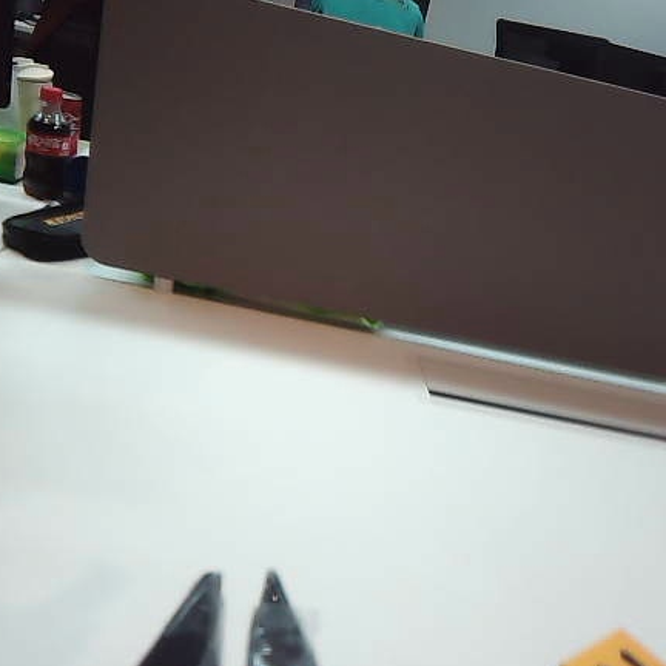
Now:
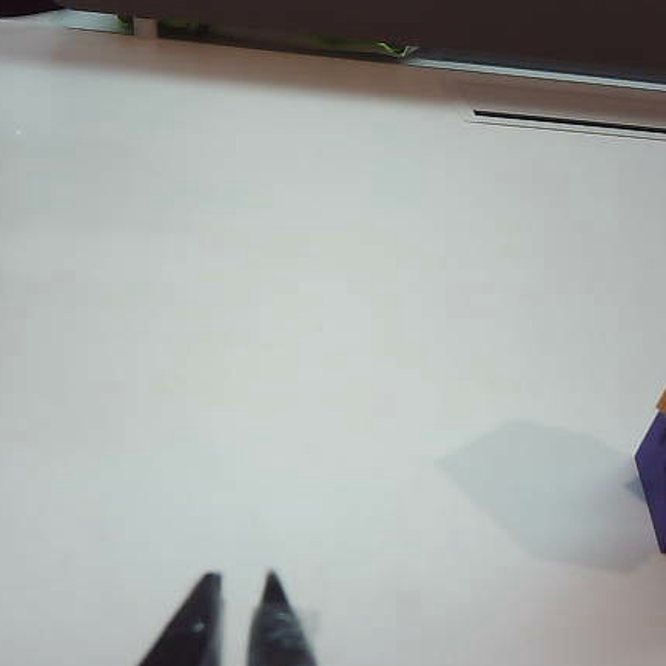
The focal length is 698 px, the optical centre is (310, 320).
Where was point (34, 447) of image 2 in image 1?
out of view
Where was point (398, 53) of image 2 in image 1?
[372, 325]
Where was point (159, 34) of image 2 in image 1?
[174, 290]
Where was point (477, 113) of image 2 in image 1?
[431, 392]
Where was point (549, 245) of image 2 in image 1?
[475, 541]
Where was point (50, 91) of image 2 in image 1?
[75, 345]
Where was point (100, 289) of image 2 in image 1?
[96, 561]
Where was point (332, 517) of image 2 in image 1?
out of view
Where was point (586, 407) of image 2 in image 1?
out of view
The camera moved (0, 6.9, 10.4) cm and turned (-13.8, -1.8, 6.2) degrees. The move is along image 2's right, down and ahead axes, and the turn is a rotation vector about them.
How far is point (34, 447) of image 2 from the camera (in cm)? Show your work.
In image 1: out of view, so can't triangulate
Depth: about 27.3 cm
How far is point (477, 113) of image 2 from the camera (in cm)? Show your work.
In image 1: (431, 392)
Lens distortion: small
Without the rotation = (431, 392) rotated by (13.8, 1.8, -6.2) degrees = (453, 208)
Parallax in y = 208 - 113 = 95 px
Pixels from centre = 208 - 320 = -112 px
Depth = (focal length * move down - pixels from centre * move ahead) / parallax = (698 * 6.9 - (-112) * 10.4) / 95 = (4816.2 - (-1164.8)) / 95 = 5981 / 95 = 63.0 cm
